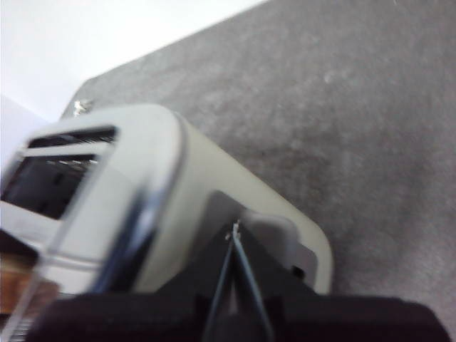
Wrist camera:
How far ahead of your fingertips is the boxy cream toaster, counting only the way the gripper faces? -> 16 mm
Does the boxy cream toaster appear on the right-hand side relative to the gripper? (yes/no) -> no
